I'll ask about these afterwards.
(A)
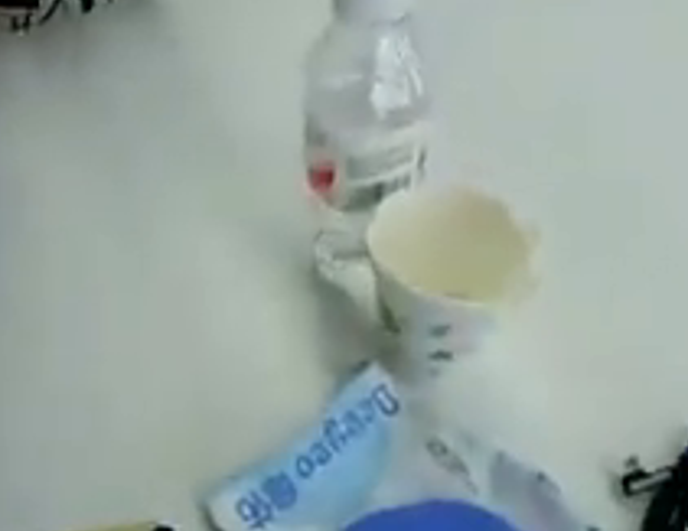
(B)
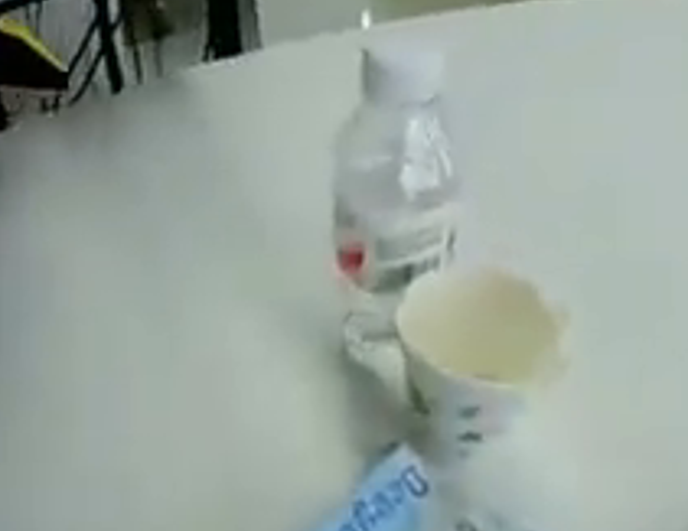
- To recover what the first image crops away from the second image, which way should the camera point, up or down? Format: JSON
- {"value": "up"}
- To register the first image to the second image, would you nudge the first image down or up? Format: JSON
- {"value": "down"}
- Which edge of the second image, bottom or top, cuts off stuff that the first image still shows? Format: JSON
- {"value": "bottom"}
